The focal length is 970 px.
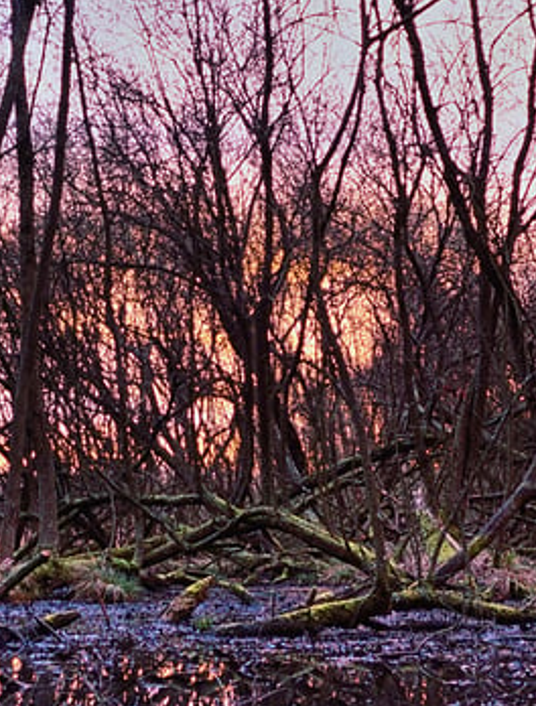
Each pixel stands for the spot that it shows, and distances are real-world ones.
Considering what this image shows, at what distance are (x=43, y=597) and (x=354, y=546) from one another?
9.54 feet

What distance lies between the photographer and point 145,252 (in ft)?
52.8

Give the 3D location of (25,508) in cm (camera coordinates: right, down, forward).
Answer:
(-349, 226, 1428)

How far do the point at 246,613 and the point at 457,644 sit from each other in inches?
87.5

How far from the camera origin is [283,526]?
8185 millimetres

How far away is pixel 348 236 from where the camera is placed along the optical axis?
17.0 metres

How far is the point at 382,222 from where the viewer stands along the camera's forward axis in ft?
54.0

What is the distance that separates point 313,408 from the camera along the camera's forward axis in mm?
16088

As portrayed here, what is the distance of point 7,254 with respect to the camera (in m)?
16.5

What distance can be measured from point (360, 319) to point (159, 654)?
1380cm

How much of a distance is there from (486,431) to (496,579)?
2354 millimetres

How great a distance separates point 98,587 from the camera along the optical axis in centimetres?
877

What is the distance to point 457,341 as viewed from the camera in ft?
48.1

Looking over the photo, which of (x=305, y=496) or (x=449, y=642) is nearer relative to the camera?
(x=449, y=642)

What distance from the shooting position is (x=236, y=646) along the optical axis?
5637 mm

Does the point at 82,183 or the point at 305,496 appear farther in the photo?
the point at 82,183

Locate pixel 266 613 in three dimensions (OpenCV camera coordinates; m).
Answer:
(-0.01, 1.96, 7.21)

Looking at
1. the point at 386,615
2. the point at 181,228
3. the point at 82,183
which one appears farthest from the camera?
the point at 82,183

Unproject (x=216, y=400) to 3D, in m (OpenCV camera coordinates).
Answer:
(-1.03, 0.98, 19.82)

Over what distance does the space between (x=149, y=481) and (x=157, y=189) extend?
4.28 m

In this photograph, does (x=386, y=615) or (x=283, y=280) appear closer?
(x=386, y=615)

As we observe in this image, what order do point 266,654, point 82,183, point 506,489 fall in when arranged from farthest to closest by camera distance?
point 82,183
point 506,489
point 266,654

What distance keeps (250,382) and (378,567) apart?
6.28 metres
